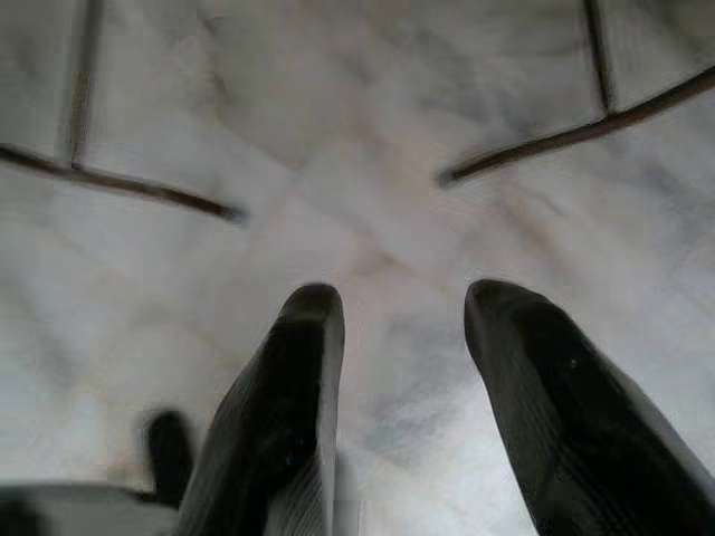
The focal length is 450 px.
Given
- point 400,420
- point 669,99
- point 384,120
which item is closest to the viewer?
point 669,99

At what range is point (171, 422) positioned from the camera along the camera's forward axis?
59.3 centimetres

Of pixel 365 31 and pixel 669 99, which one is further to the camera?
pixel 365 31

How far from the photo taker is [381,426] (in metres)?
0.64

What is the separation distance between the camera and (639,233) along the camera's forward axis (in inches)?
28.58

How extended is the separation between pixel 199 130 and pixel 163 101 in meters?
0.09

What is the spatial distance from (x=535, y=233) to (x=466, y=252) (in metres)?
0.12

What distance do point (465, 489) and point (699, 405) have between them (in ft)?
1.19

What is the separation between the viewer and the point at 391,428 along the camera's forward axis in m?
0.64

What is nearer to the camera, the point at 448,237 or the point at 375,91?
the point at 448,237

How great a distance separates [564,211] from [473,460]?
1.333 ft

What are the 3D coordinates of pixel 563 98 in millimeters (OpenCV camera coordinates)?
(364, -295, 792)

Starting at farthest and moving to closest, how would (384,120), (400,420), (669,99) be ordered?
(384,120)
(400,420)
(669,99)

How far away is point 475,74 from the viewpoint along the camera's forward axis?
0.81m

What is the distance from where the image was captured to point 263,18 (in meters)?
0.83

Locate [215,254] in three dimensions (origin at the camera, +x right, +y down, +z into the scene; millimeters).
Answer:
(-223, -18, 702)

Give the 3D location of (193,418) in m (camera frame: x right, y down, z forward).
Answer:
(-0.235, 0.218, 0.644)

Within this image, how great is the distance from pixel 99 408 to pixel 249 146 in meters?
0.47

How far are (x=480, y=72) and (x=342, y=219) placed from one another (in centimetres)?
38.1

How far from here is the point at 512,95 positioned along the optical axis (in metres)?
0.79

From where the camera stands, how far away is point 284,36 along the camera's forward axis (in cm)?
82.1

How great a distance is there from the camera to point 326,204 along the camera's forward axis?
72.7 centimetres

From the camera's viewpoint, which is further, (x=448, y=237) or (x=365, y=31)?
(x=365, y=31)
